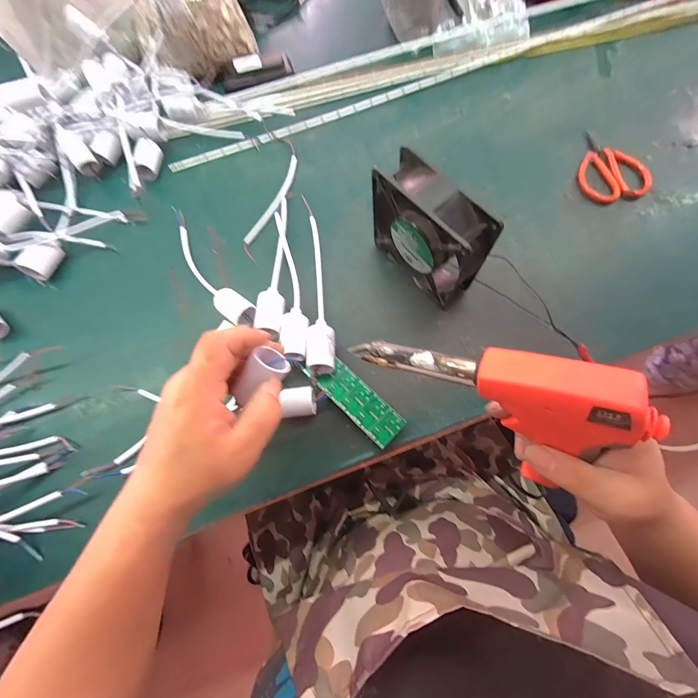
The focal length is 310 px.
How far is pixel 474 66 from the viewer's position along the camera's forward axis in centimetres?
46.7

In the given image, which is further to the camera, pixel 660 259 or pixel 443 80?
pixel 443 80

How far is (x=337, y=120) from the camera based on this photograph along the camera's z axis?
0.460 m

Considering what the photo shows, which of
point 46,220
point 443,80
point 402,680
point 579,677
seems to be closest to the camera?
point 579,677

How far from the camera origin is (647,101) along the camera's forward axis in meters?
0.426

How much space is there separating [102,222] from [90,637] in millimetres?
448

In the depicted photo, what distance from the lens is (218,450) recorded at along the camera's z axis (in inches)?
7.63

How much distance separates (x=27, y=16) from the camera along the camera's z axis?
430mm

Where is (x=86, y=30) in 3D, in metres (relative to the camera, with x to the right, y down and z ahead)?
(-0.358, -0.435, 0.430)

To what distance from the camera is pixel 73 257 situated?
0.404 metres

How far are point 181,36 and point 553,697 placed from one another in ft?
2.463

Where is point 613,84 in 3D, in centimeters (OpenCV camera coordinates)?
(37.6, -37.6, 44.6)

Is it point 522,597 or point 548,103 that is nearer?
point 522,597

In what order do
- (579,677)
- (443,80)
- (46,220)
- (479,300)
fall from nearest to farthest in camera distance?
(579,677) < (479,300) < (46,220) < (443,80)

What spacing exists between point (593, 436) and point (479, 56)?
57.5 centimetres

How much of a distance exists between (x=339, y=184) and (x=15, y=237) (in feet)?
1.371

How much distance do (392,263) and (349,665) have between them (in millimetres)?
350

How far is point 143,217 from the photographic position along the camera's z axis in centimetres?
42.4

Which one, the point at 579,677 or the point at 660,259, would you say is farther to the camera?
the point at 660,259

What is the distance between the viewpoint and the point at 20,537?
0.307m

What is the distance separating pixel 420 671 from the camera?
7.68 inches

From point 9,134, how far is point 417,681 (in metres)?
0.726

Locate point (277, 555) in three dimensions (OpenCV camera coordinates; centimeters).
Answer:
(-9.6, 27.7, 42.2)
